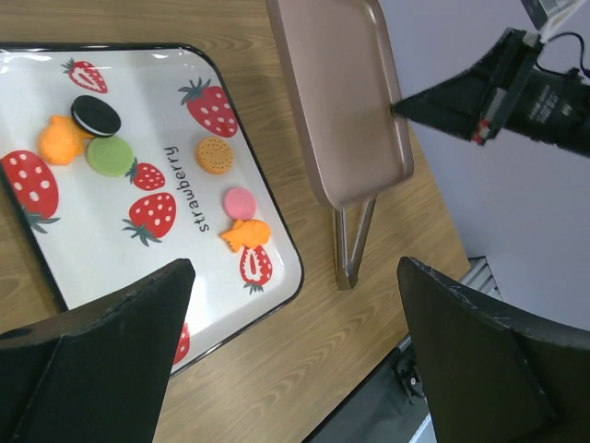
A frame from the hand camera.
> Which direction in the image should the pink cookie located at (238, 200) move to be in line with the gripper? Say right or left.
right
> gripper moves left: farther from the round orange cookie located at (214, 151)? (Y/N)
N
